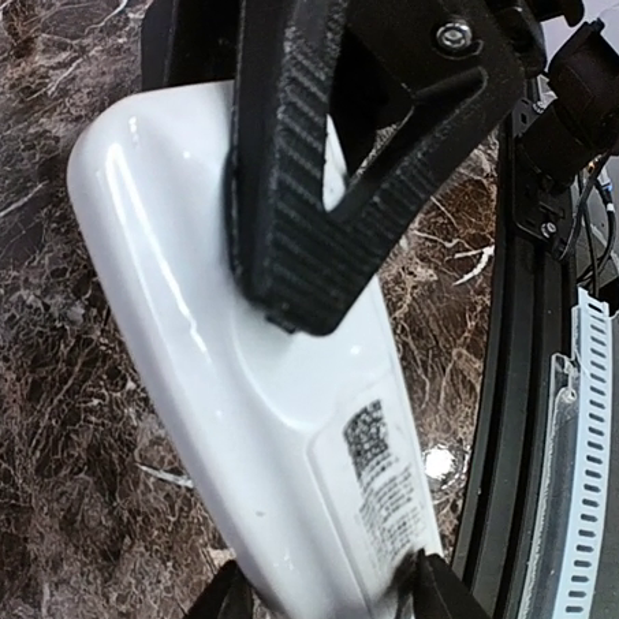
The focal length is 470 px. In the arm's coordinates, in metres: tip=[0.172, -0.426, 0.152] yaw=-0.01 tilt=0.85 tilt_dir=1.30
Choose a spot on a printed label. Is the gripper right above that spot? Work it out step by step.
Printed label: at (381, 478)
Spot straight below the gripper: (333, 577)
Error right in the picture ≈ 0.002 m
Error up in the picture ≈ 0.021 m
Picture right, in the arm's axes = (cos(yaw), sin(yaw)) = (cos(-0.01), sin(-0.01)) = (1.000, -0.010)
Picture up, in the arm's axes = (-sin(yaw), cos(yaw)) = (0.010, 1.000)
Move = error right * picture right + error up * picture up = 0.002 * (1.000, -0.010) + 0.021 * (0.010, 1.000) = (0.002, 0.021) m
Target = tip + move = (0.172, -0.426) + (0.002, 0.021) = (0.174, -0.405) m
Distance to move = sqrt(0.002^2 + 0.021^2) = 0.021 m
Lined up (within 0.02 m)? 0.021 >= 0.02, so no
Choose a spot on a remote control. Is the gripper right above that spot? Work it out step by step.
Remote control: at (239, 357)
Spot straight below the gripper: (333, 577)
Error right in the picture ≈ -0.025 m
Error up in the picture ≈ 0.035 m
Picture right, in the arm's axes = (cos(yaw), sin(yaw)) = (cos(-0.01), sin(-0.01)) = (1.000, -0.010)
Picture up, in the arm's axes = (-sin(yaw), cos(yaw)) = (0.010, 1.000)
Move = error right * picture right + error up * picture up = -0.025 * (1.000, -0.010) + 0.035 * (0.010, 1.000) = (-0.025, 0.035) m
Target = tip + move = (0.172, -0.426) + (-0.025, 0.035) = (0.147, -0.391) m
Distance to move = sqrt((-0.025)^2 + 0.035^2) = 0.043 m
Lined up (within 0.02 m)? 0.043 >= 0.02, so no
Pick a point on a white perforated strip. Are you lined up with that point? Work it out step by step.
White perforated strip: at (580, 451)
Spot straight below the gripper: (333, 577)
Error right in the picture ≈ 0.230 m
Error up in the picture ≈ 0.045 m
Picture right, in the arm's axes = (cos(yaw), sin(yaw)) = (cos(-0.01), sin(-0.01)) = (1.000, -0.010)
Picture up, in the arm's axes = (-sin(yaw), cos(yaw)) = (0.010, 1.000)
Move = error right * picture right + error up * picture up = 0.230 * (1.000, -0.010) + 0.045 * (0.010, 1.000) = (0.230, 0.043) m
Target = tip + move = (0.172, -0.426) + (0.230, 0.043) = (0.402, -0.383) m
Distance to move = sqrt(0.230^2 + 0.043^2) = 0.234 m
Lined up (within 0.02 m)? 0.234 >= 0.02, so no
